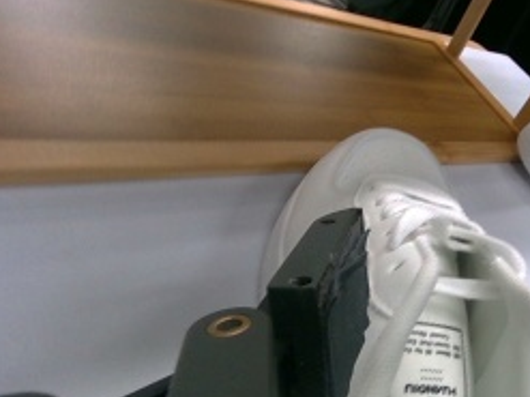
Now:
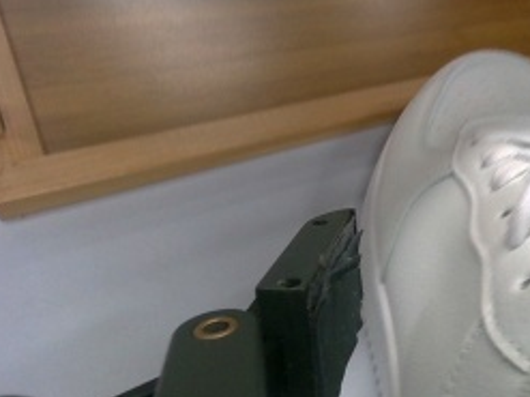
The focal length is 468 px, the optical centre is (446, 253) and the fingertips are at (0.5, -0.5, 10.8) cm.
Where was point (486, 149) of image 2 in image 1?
[380, 193]
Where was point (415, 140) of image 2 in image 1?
[326, 183]
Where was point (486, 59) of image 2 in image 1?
[389, 134]
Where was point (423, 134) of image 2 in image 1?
[333, 179]
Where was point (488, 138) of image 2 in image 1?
[383, 187]
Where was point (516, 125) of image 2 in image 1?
[405, 182]
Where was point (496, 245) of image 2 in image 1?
[380, 250]
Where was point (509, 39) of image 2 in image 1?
[409, 125]
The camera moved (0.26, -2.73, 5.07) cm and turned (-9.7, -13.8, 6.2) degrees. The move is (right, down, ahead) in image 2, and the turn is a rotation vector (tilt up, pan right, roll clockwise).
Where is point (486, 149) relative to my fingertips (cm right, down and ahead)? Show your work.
Same point in image 1: (380, 193)
Lens distortion: small
Corrected for the turn = (380, 193) rotated by (9.7, 13.8, -6.2) degrees = (482, 112)
Parallax in y = 112 - 149 = -37 px
Pixels from centre = 112 - 253 = -141 px
Depth = (focal length × move down - pixels from centre × move ahead) / parallax = (468 × (-2.73) - (-141) × 5.07) / (-37) = (-1277.64 - (-714.87)) / (-37) = -562.77 / (-37) = 15.2 cm
Right of the camera = (x - centre x) × depth / focal length = (486 - 446) × 15.2 / 468 = 1.3 cm
Down from the camera = (y - centre y) × depth / focal length = (149 - 253) × 15.2 / 468 = -3.4 cm
Offset = (right, down, depth) - fingertips = (1.3, -3.4, 15.2) - (0.5, -0.5, 10.8) = (0.8, -2.9, 4.4) cm
Between the fingers? no
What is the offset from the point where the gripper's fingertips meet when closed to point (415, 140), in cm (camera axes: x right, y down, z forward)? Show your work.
Same point in image 1: (326, 183)
Lens distortion: small
Corrected for the turn = (326, 183) rotated by (9.7, 13.8, -6.2) degrees = (428, 110)
Parallax in y = 110 - 140 = -30 px
Pixels from centre = 110 - 253 = -143 px
Depth = (focal length × move down - pixels from centre × move ahead) / parallax = (468 × (-2.73) - (-143) × 5.07) / (-30) = (-1277.64 - (-725.01)) / (-30) = -552.63 / (-30) = 18.4 cm
Right of the camera = (x - centre x) × depth / focal length = (415 - 446) × 18.4 / 468 = -1.2 cm
Down from the camera = (y - centre y) × depth / focal length = (140 - 253) × 18.4 / 468 = -4.4 cm
Offset = (right, down, depth) - fingertips = (-1.2, -4.4, 18.4) - (0.5, -0.5, 10.8) = (-1.7, -3.9, 7.6) cm
Between the fingers? no
